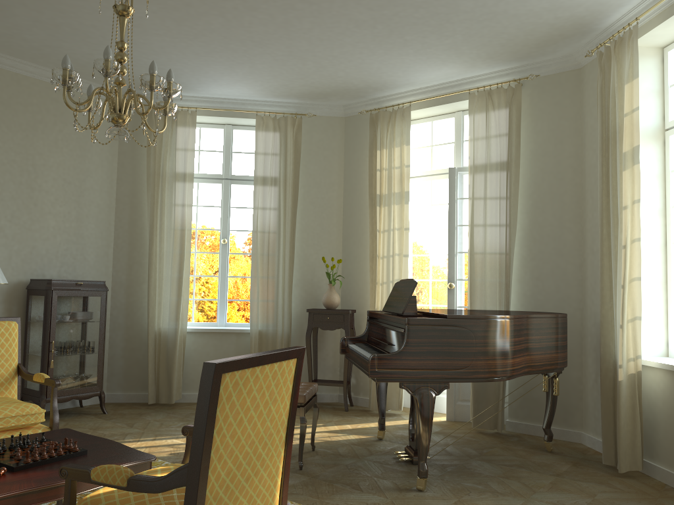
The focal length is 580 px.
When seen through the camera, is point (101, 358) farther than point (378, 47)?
Yes

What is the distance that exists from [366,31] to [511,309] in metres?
2.98

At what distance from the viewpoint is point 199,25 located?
506cm

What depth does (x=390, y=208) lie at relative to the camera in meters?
6.54

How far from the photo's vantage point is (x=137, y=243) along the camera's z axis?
22.4 feet

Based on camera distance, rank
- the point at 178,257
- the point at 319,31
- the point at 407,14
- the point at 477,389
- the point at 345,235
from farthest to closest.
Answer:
the point at 345,235 > the point at 178,257 > the point at 477,389 > the point at 319,31 > the point at 407,14

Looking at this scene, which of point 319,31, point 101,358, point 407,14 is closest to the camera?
point 407,14

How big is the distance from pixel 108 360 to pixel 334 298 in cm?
269

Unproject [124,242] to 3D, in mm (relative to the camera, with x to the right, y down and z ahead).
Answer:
(-2479, -119, 6816)

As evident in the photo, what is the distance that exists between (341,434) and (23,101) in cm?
466

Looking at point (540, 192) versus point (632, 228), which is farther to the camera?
point (540, 192)

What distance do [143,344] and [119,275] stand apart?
851 mm

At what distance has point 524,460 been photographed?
15.4 feet

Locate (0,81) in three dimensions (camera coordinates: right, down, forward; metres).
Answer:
(-3.38, -1.72, 5.86)

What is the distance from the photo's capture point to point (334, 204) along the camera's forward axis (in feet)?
23.5

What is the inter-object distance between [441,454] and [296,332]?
265 cm

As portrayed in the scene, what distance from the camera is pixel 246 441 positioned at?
210 centimetres

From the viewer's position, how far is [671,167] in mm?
4710

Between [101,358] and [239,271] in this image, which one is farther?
[239,271]

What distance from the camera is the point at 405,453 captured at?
15.5 ft

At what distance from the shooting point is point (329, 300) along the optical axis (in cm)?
666

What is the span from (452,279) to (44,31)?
15.0ft

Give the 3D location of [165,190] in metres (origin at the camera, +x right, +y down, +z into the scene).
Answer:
(-1.99, -0.72, 6.78)
